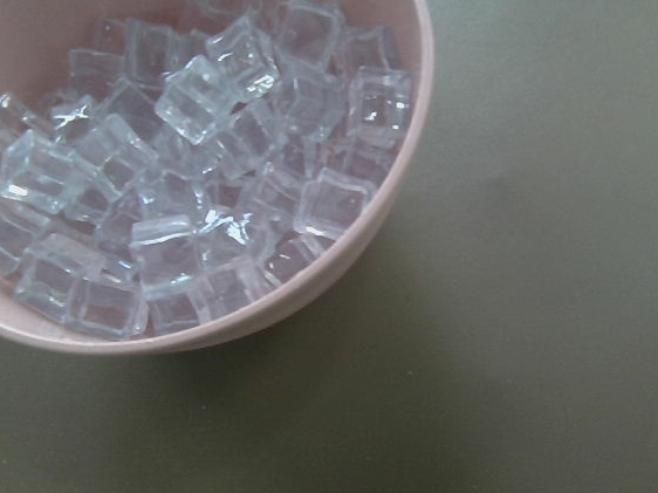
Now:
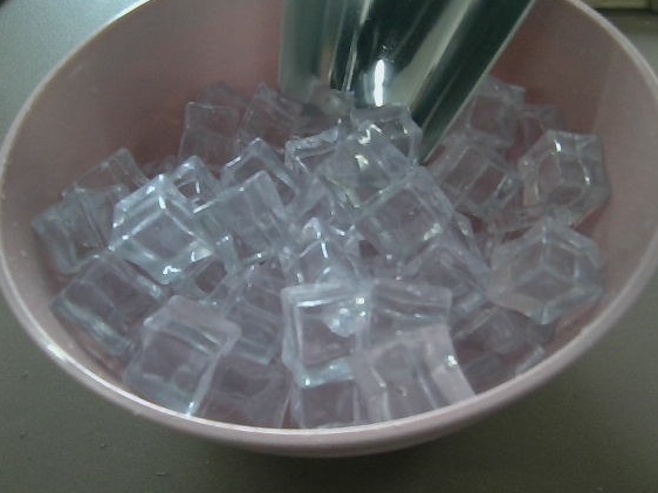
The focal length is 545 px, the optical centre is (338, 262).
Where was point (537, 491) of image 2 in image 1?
[313, 364]
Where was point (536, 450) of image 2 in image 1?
[319, 334]
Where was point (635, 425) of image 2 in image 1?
[397, 317]
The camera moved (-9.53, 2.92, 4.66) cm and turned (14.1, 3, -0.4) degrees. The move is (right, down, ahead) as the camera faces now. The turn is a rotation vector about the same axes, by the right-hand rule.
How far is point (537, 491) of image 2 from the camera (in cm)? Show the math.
Match in image 1: (313, 364)
Lens distortion: small
Without the rotation = (313, 364) rotated by (-14.1, -3, 0.4) degrees = (280, 513)
Shift in x = 280 - 537 = -257 px
Pixels from centre = 280 - 338 = -58 px
Depth = (focal length * move right - pixels from centre * move ahead) / shift = (545 * (-9.53) - (-58) * 4.66) / (-257) = (-5193.85 - (-270.28)) / (-257) = -4923.57 / (-257) = 19.2 cm
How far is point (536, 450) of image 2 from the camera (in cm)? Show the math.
Match in image 1: (319, 334)
Lens distortion: small
Without the rotation = (319, 334) rotated by (-14.1, -3, 0.4) degrees = (287, 478)
Shift in x = 287 - 536 = -249 px
Pixels from centre = 287 - 338 = -51 px
Depth = (focal length * move right - pixels from centre * move ahead) / shift = (545 * (-9.53) - (-51) * 4.66) / (-249) = (-5193.85 - (-237.66)) / (-249) = -4956.19 / (-249) = 19.9 cm
